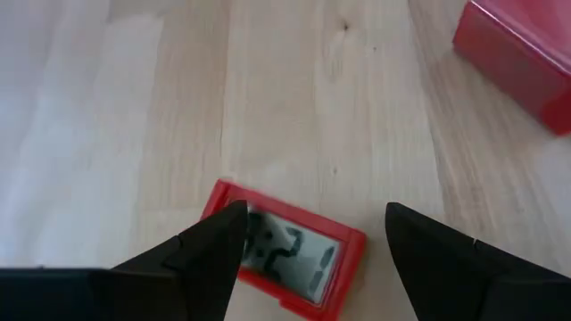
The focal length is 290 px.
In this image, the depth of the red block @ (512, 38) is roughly 3.9 inches.
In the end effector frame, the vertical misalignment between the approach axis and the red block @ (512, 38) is 2.4 inches up.
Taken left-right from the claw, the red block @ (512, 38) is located 2.6 inches right.
